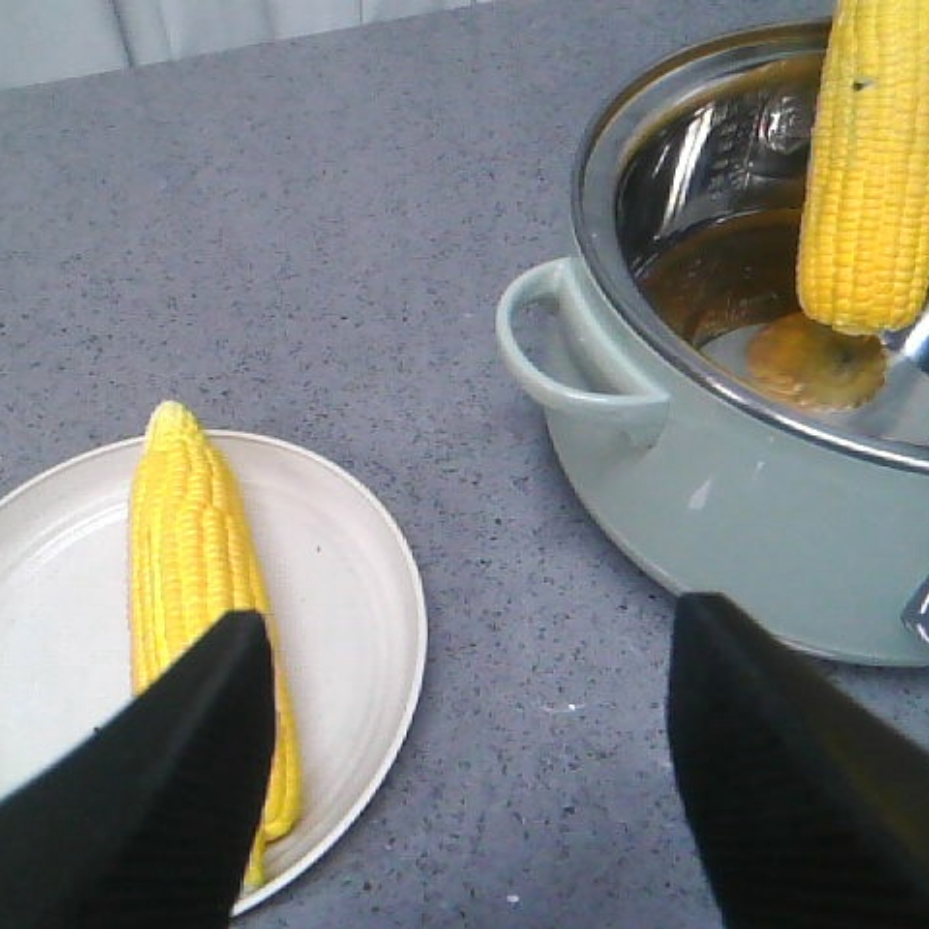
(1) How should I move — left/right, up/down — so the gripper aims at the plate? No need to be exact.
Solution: left: 0.18 m, then down: 0.15 m
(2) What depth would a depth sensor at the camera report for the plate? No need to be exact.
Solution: 0.37 m
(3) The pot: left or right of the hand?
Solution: right
